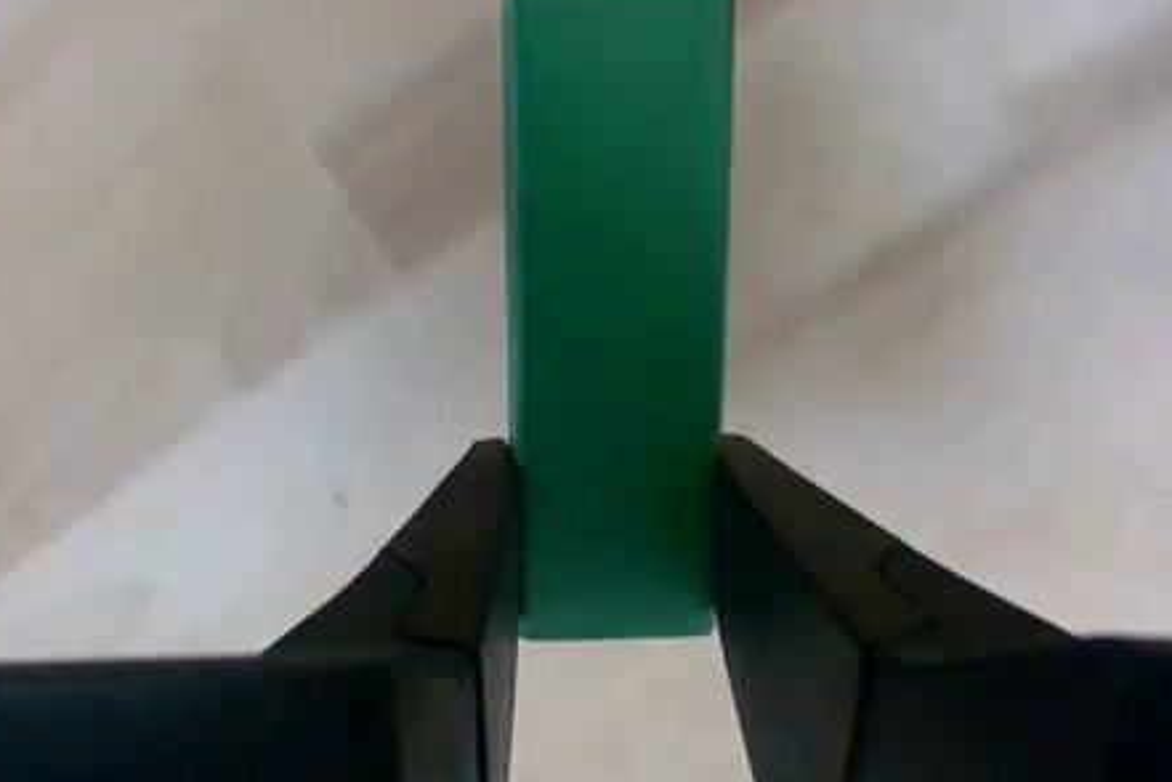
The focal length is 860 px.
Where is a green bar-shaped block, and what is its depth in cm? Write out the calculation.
Pixel: (615, 43)
Opposite edges: (511, 308), (724, 308)
Size in pixels = 724 - 511 = 213 px
Actual size ~ 2.3 cm
Depth = focal length * actual size / size in pixels = 860 * 2.3 / 213 = 9.3 cm
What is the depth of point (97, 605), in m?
0.17
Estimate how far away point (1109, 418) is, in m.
0.14
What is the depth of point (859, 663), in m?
0.06
